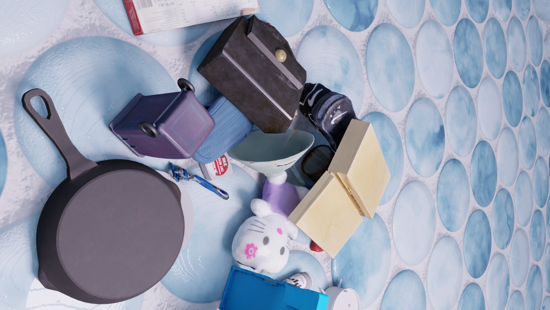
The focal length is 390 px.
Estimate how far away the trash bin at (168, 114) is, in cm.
61.9
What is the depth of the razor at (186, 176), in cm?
74.3
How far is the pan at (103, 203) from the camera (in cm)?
59.5
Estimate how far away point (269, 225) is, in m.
0.771
